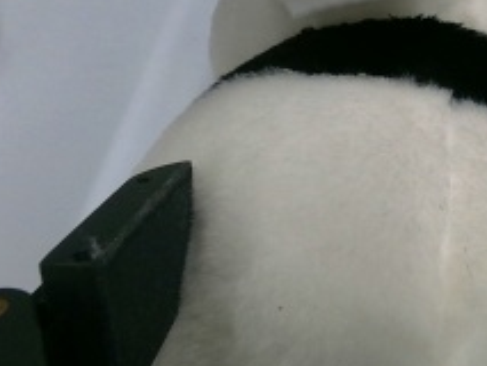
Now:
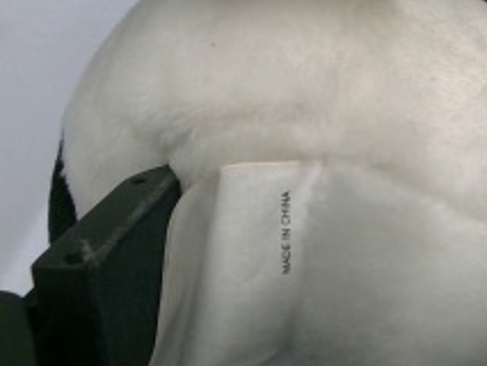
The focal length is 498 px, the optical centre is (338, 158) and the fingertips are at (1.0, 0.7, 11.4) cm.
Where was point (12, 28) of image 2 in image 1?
[23, 44]
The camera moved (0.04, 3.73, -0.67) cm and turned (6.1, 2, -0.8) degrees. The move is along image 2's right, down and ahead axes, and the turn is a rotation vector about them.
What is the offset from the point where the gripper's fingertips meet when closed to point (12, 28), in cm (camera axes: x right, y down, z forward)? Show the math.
Same point in image 1: (23, 44)
Lens distortion: small
Corrected for the turn = (23, 44) rotated by (-6.1, -2, 0.8) degrees = (6, 92)
Shift in y = 92 − 28 = 64 px
Pixels from centre = 92 − 158 = -66 px
Depth = (focal length × move down − pixels from centre × move ahead) ÷ shift = (498 × 3.73 − (-66) × (-0.67)) ÷ 64 = (1857.54 − 44.22) ÷ 64 = 1813.32 ÷ 64 = 28.3 cm
Right of the camera ≈ -18.7 cm
Down from the camera ≈ -7.5 cm
From the fingertips = (right, down, depth) − fingertips = (-18.7, -7.5, 28.3) − (1.0, 0.7, 11.4) = (-19.7, -8.2, 16.9) cm
Between the fingers? no
